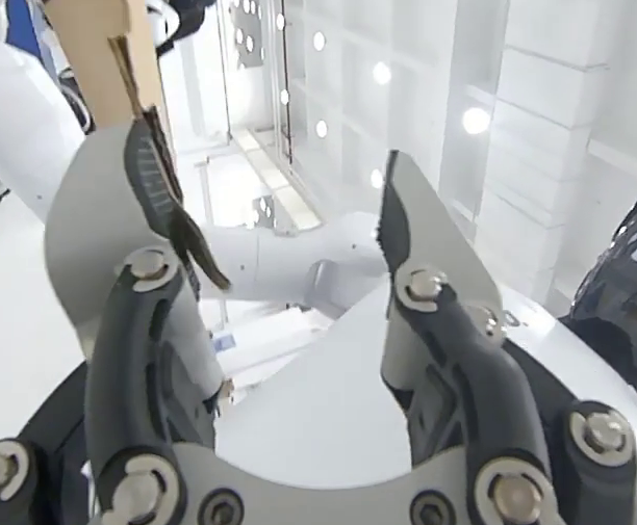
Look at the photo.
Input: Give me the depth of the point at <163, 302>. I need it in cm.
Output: 8.6
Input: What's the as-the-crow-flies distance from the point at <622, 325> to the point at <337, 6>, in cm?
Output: 716.8
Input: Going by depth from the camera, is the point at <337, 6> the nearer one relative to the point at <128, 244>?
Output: no
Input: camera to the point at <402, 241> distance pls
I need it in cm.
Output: 10.5
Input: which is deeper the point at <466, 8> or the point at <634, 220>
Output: point at <466, 8>
